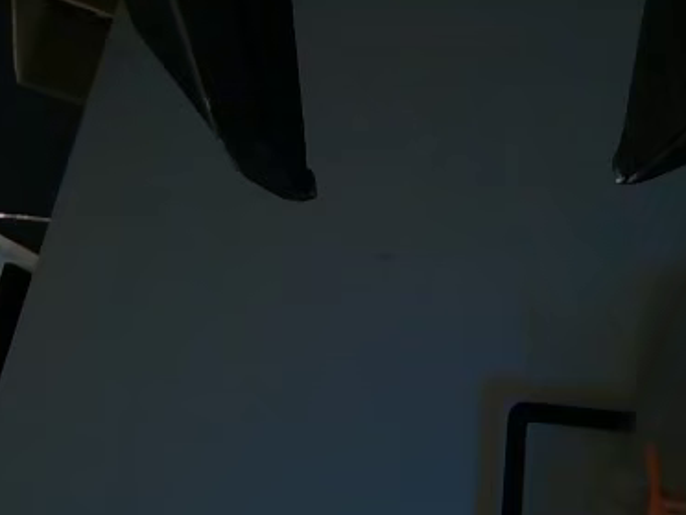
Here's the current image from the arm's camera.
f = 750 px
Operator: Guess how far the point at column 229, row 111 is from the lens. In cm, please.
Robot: 8.4 centimeters
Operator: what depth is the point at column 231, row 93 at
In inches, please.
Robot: 3.2 inches
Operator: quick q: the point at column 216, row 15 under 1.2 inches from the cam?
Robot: no
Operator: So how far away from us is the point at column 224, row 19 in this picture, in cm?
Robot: 7.5 centimeters
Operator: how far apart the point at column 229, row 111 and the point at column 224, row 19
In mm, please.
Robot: 12 millimeters
